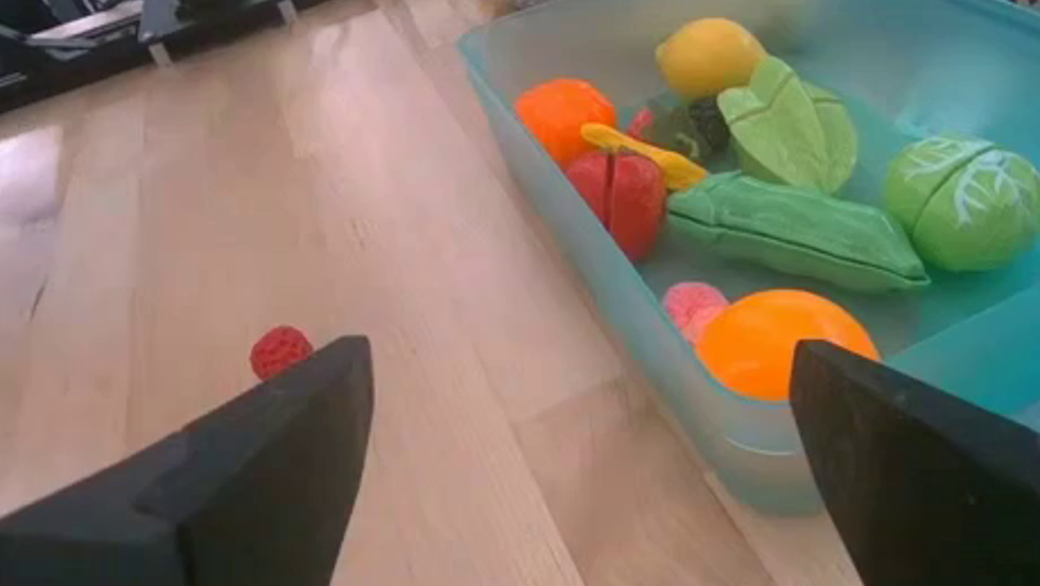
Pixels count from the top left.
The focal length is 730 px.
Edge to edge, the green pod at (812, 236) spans 1.2 in.
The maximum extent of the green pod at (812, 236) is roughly 3.7 in.
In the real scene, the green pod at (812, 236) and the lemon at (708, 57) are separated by 5.1 in, point to point.
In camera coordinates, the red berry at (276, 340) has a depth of 11.4 in.
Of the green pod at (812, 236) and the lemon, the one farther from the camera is the lemon.
